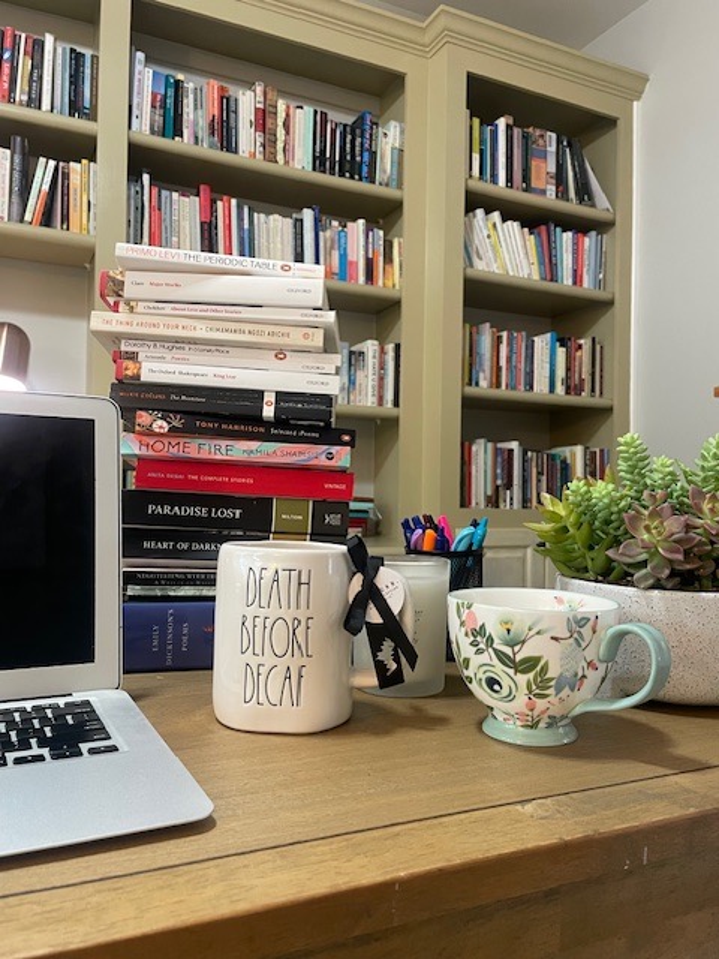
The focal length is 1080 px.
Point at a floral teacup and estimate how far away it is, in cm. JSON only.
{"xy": [544, 658], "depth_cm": 67.6}
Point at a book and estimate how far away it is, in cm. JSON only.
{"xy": [238, 315], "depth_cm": 94.1}
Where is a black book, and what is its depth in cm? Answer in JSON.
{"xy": [226, 403], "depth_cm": 91.5}
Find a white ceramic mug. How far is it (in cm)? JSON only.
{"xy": [282, 637], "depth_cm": 70.5}
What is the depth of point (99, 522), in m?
0.761
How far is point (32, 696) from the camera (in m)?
0.729
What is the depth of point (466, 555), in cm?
89.5
